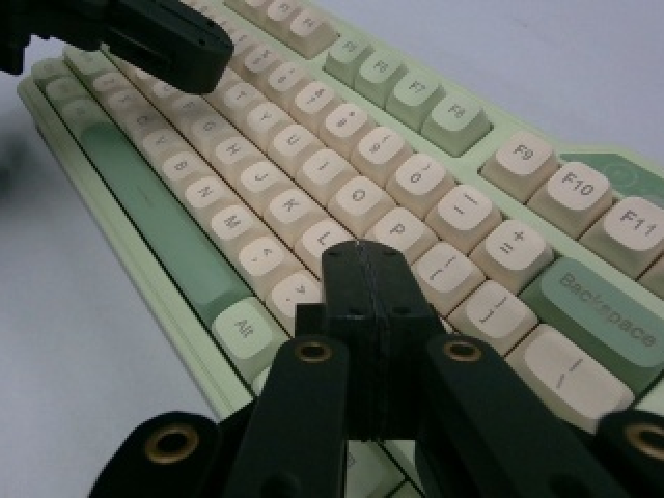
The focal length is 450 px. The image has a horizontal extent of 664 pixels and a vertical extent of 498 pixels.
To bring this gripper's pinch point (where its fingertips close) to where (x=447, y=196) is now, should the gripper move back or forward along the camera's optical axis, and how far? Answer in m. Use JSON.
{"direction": "forward", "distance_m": 0.029}

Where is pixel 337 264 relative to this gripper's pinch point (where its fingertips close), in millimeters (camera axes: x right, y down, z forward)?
(-4, -5, -14)

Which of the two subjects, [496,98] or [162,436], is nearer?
[162,436]

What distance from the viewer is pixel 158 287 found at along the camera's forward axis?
0.153 m

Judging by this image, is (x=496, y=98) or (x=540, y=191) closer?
(x=540, y=191)

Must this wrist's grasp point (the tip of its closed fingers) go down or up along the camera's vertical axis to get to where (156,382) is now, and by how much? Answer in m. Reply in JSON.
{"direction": "down", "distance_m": 0.039}

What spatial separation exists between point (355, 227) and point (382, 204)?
1.1 cm

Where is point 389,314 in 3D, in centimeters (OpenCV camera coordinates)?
(1.0, 1.2, 8.0)

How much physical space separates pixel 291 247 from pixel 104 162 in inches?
3.69

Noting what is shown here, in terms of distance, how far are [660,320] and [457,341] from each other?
7.2 centimetres

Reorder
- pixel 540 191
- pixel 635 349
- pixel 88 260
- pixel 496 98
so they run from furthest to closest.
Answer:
pixel 496 98 → pixel 88 260 → pixel 540 191 → pixel 635 349

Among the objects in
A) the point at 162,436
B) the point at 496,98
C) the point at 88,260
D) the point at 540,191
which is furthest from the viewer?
the point at 496,98

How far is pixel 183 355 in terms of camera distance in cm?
14.1

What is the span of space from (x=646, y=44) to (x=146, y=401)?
0.267m

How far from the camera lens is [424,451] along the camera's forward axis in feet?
0.240

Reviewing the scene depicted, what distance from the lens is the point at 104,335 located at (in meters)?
0.169

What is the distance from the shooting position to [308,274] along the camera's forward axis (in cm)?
14.0

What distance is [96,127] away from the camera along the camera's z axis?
0.193 m

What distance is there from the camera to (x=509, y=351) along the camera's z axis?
0.122 metres

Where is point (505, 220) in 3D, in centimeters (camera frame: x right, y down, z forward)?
(5.4, -0.9, 14.3)

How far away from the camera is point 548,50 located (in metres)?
0.222

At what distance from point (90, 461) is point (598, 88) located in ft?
0.826

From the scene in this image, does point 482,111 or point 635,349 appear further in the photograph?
point 482,111

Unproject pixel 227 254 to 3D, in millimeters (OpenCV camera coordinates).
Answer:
(-35, 2, 149)

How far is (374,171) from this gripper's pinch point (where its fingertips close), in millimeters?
56

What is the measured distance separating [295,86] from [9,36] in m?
0.099

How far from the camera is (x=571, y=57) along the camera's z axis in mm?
218
